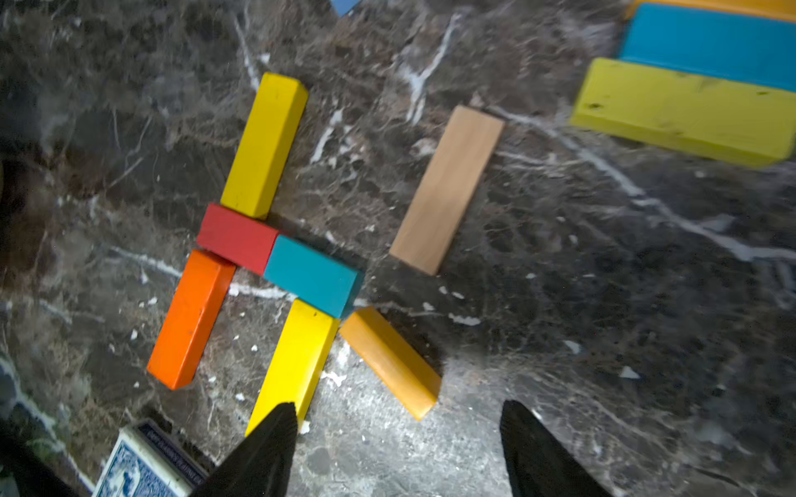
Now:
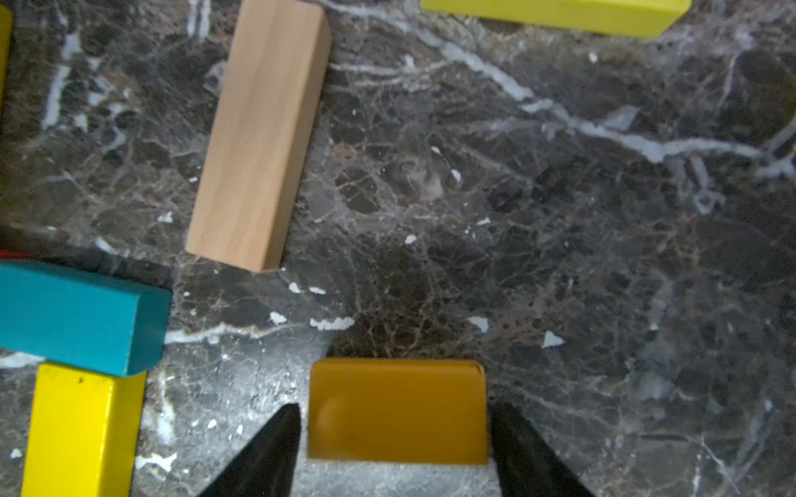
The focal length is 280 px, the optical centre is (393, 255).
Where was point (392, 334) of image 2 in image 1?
[505, 337]
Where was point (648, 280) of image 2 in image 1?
[722, 349]
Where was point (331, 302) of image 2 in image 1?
[466, 305]
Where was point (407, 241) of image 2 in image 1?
[528, 277]
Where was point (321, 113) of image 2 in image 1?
[483, 181]
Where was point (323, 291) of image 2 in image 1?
[462, 297]
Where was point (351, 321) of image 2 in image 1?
[477, 321]
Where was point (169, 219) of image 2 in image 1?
[372, 229]
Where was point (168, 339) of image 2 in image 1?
[356, 303]
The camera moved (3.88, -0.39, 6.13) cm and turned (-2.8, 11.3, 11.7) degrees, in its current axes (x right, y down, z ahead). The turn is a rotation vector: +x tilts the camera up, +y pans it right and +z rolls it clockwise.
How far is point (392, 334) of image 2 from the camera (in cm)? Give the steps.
Same point in image 1: (505, 337)
Lens distortion: small
Without the rotation = (505, 337) rotated by (2.8, -11.3, -11.7) degrees = (456, 301)
Disparity in x = 456 - 392 = 64 px
Pixels from centre = 456 - 393 = 63 px
Depth = (focal length * move right - pixels from centre * move ahead) / disparity = (280 * 3.88 - 63 * 6.13) / 64 = (1086.4 - 386.19) / 64 = 700.21 / 64 = 10.9 cm
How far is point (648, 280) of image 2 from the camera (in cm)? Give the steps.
Same point in image 1: (722, 349)
Lens distortion: small
Without the rotation = (722, 349) rotated by (2.8, -11.3, -11.7) degrees = (620, 268)
Disparity in x = 620 - 648 = -28 px
Pixels from centre = 620 - 393 = 227 px
Depth = (focal length * move right - pixels from centre * move ahead) / disparity = (280 * 3.88 - 227 * 6.13) / (-28) = (1086.4 - 1391.51) / (-28) = -305.11 / (-28) = 10.9 cm
